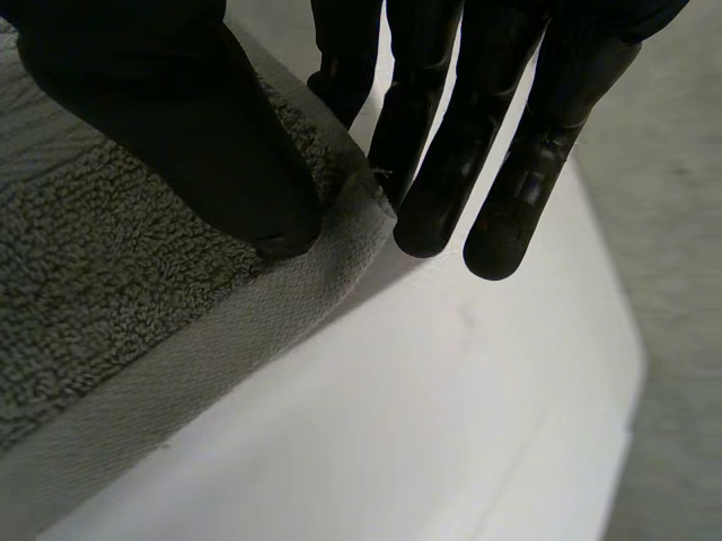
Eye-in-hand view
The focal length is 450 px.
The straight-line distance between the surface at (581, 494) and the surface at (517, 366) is 136 millimeters.
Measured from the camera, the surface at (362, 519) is 210 millimeters away.
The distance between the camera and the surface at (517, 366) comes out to 344 millimeters.
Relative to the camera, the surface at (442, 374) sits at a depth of 277 millimeters.
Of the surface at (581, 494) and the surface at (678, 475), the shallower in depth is the surface at (581, 494).
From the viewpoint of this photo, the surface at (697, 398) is 592 millimeters away.
